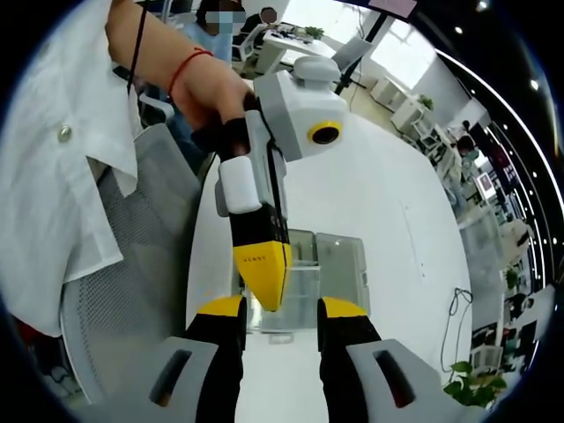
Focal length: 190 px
The distance between the lens and point [196, 132] is 6 inches.
The camera depth at point [166, 185] is 10 inches.
Seen from the camera, of point [262, 288] and point [269, 367] the further one is point [269, 367].
